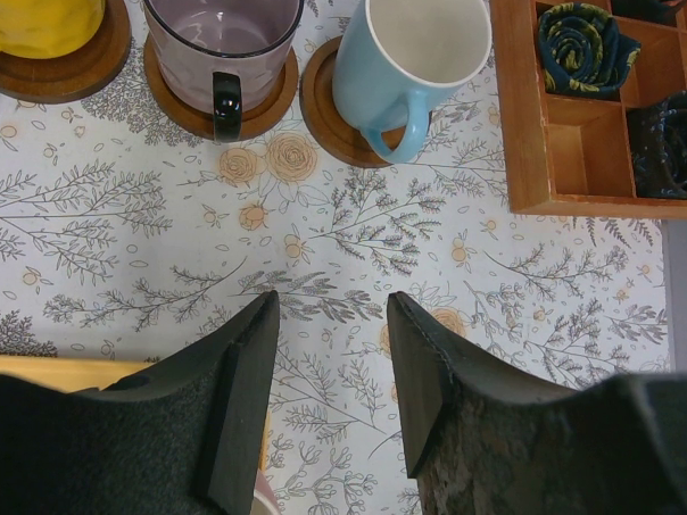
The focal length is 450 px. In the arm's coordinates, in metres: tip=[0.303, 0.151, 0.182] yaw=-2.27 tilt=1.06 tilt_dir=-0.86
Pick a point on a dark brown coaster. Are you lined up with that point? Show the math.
Dark brown coaster: at (69, 77)
Spot straight below the gripper: (267, 312)
Error right in the image ≈ -0.135 m
Error up in the image ≈ 0.152 m
Image right, in the arm's axes = (cos(yaw), sin(yaw)) = (cos(-2.27), sin(-2.27)) = (-0.644, -0.765)
Image up, in the arm's axes = (-sin(yaw), cos(yaw)) = (0.765, -0.644)
Move = error right × image right + error up × image up = -0.135 × (-0.644, -0.765) + 0.152 × (0.765, -0.644) = (0.203, 0.005) m
Goal = tip + move = (0.303, 0.151) + (0.203, 0.005) = (0.506, 0.156) m
Distance to move = √(0.203² + 0.005²) = 0.203 m
Lined up (within 0.02 m)? 0.203 ≥ 0.02, so no
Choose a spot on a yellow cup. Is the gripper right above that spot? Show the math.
Yellow cup: at (31, 14)
Spot straight below the gripper: (267, 312)
Error right in the image ≈ -0.134 m
Error up in the image ≈ 0.146 m
Image right, in the arm's axes = (cos(yaw), sin(yaw)) = (cos(-2.27), sin(-2.27)) = (-0.644, -0.765)
Image up, in the arm's axes = (-sin(yaw), cos(yaw)) = (0.765, -0.644)
Move = error right × image right + error up × image up = -0.134 × (-0.644, -0.765) + 0.146 × (0.765, -0.644) = (0.198, 0.008) m
Goal = tip + move = (0.303, 0.151) + (0.198, 0.008) = (0.501, 0.159) m
Distance to move = √(0.198² + 0.008²) = 0.198 m
Lined up (within 0.02 m)? 0.198 ≥ 0.02, so no
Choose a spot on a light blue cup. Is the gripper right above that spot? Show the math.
Light blue cup: at (418, 38)
Spot straight below the gripper: (267, 312)
Error right in the image ≈ 0.094 m
Error up in the image ≈ 0.190 m
Image right, in the arm's axes = (cos(yaw), sin(yaw)) = (cos(-2.27), sin(-2.27)) = (-0.644, -0.765)
Image up, in the arm's axes = (-sin(yaw), cos(yaw)) = (0.765, -0.644)
Move = error right × image right + error up × image up = 0.094 × (-0.644, -0.765) + 0.190 × (0.765, -0.644) = (0.085, -0.194) m
Goal = tip + move = (0.303, 0.151) + (0.085, -0.194) = (0.388, -0.043) m
Distance to move = √(0.085² + (-0.194)²) = 0.212 m
Lined up (within 0.02 m)? 0.212 ≥ 0.02, so no
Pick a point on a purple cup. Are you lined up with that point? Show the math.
Purple cup: at (223, 25)
Spot straight below the gripper: (267, 312)
Error right in the image ≈ -0.039 m
Error up in the image ≈ 0.205 m
Image right, in the arm's axes = (cos(yaw), sin(yaw)) = (cos(-2.27), sin(-2.27)) = (-0.644, -0.765)
Image up, in the arm's axes = (-sin(yaw), cos(yaw)) = (0.765, -0.644)
Move = error right × image right + error up × image up = -0.039 × (-0.644, -0.765) + 0.205 × (0.765, -0.644) = (0.182, -0.102) m
Goal = tip + move = (0.303, 0.151) + (0.182, -0.102) = (0.485, 0.049) m
Distance to move = √(0.182² + (-0.102)²) = 0.209 m
Lined up (within 0.02 m)? 0.209 ≥ 0.02, so no
